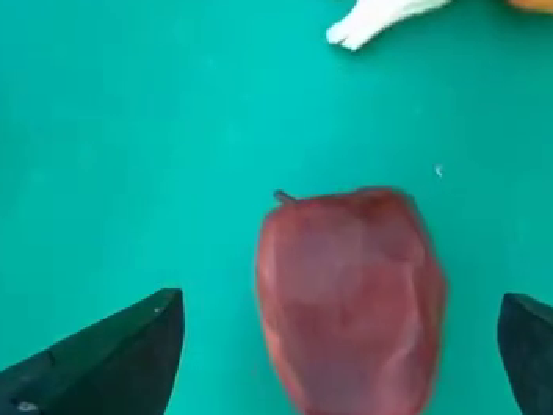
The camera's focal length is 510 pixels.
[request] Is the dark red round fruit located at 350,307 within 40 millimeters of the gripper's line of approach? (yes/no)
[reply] Yes.
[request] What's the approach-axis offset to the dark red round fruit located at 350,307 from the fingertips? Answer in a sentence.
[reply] Counting only the direction the gripper points, the dark red round fruit located at 350,307 is ahead of the jaw tips by 38 millimeters.
